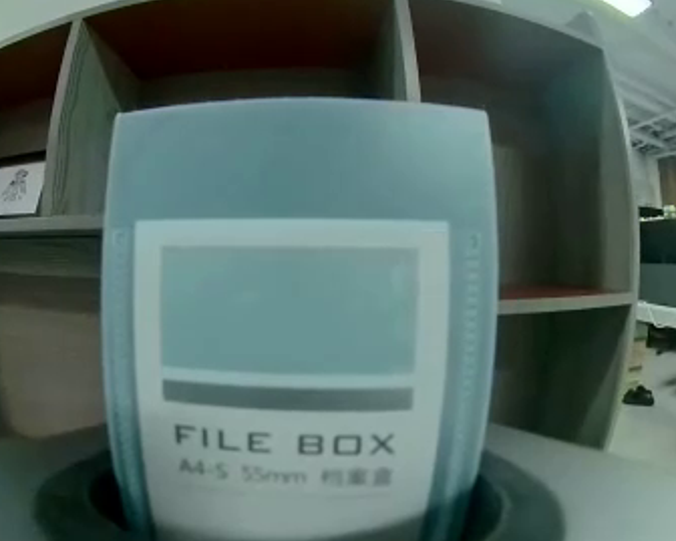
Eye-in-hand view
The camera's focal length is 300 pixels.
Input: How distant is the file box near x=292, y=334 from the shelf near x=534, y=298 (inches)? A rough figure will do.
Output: Approx. 10 inches
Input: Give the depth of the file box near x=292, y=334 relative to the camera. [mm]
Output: Approx. 55 millimeters
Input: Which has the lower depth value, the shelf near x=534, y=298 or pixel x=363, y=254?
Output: Pixel x=363, y=254
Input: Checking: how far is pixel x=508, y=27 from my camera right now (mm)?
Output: Approx. 242 millimeters
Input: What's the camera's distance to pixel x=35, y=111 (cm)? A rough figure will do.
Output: Approx. 28 centimeters
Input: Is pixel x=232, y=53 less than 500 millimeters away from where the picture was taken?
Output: Yes
